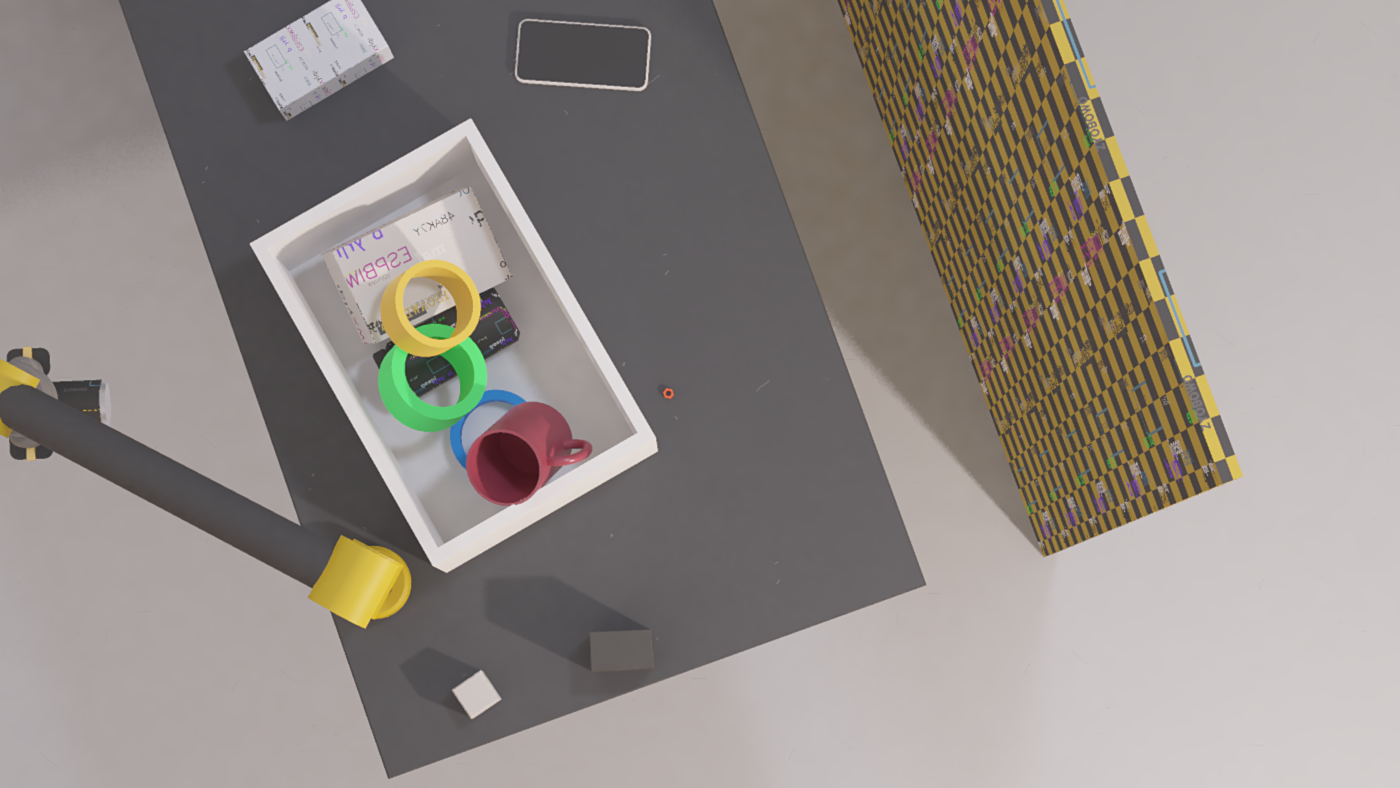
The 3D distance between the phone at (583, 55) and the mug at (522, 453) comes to 45 centimetres.
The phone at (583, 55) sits 329 centimetres from the camera.
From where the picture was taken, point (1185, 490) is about 291 centimetres away.
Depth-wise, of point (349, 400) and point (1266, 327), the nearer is point (349, 400).
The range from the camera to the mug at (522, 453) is 318 centimetres.
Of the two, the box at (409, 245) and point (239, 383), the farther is point (239, 383).
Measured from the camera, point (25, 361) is 304 centimetres away.
